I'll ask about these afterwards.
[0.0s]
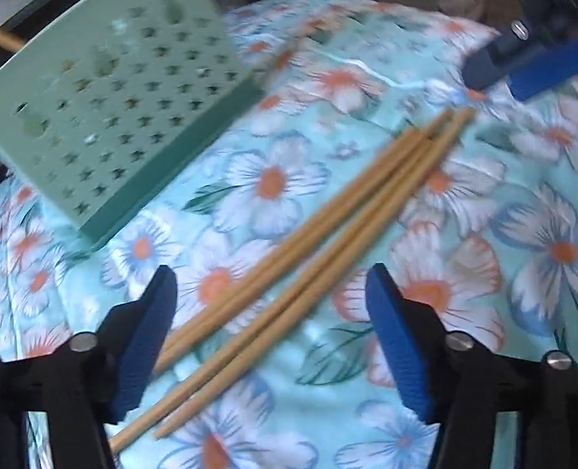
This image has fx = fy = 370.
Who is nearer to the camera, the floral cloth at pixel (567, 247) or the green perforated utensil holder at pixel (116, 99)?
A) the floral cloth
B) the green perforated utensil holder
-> A
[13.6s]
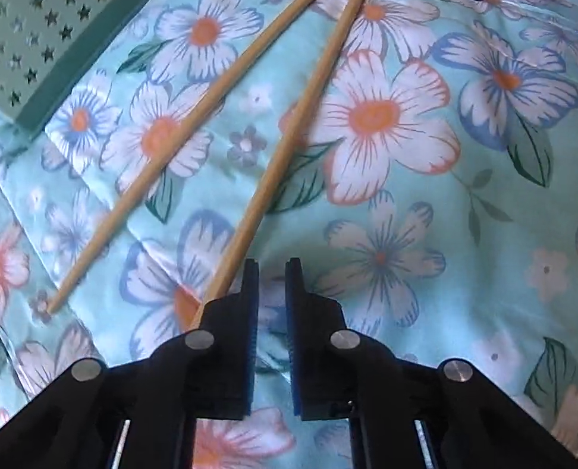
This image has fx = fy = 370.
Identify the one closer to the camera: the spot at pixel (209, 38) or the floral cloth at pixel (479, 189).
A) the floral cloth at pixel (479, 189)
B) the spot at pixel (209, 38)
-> A
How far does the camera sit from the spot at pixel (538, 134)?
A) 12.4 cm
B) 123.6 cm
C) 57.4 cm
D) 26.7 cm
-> A
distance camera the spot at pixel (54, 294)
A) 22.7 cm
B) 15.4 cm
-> B
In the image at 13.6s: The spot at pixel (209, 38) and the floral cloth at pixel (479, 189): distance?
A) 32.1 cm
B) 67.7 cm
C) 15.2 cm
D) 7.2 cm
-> C
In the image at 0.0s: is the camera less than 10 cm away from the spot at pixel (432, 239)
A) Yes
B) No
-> B
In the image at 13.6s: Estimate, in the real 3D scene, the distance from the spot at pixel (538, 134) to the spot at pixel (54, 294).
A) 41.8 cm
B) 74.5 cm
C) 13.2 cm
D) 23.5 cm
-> D
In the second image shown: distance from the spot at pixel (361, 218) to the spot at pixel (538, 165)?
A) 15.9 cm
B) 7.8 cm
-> B
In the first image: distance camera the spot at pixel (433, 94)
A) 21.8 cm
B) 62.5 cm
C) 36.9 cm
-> A
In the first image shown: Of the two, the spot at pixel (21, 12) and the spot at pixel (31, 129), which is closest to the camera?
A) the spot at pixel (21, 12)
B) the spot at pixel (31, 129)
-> B
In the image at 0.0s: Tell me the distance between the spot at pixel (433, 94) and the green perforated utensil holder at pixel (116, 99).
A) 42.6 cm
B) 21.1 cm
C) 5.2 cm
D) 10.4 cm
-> B
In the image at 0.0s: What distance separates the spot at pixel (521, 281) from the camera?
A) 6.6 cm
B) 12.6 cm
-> B
